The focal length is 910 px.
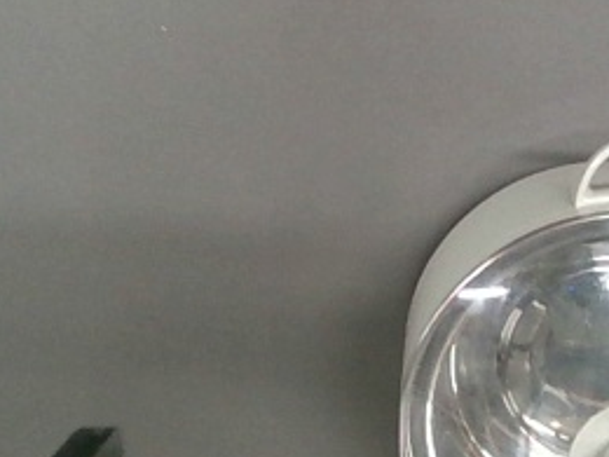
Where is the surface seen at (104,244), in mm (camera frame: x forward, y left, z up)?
(621, 129, -9)

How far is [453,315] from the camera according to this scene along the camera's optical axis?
1.523 feet

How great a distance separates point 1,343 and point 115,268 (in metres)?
0.097

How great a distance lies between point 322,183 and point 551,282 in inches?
6.20

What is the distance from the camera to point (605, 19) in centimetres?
53.0

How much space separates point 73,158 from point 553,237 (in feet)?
1.057

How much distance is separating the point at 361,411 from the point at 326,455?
0.041 m

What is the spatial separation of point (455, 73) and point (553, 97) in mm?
63

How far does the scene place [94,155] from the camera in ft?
1.989

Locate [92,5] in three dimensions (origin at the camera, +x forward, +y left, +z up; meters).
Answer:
(0.581, 0.132, 0.140)

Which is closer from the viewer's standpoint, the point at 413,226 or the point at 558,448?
the point at 558,448

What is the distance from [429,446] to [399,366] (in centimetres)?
13.7

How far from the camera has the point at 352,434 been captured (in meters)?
0.628

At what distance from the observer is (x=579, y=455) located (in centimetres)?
42.9

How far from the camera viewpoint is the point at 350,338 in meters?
0.611

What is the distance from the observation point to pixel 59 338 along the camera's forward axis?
0.643 meters

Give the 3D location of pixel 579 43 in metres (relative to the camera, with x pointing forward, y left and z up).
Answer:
(0.536, -0.169, 0.114)

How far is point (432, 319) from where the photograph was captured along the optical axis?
0.461 metres

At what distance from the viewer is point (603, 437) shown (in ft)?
1.377
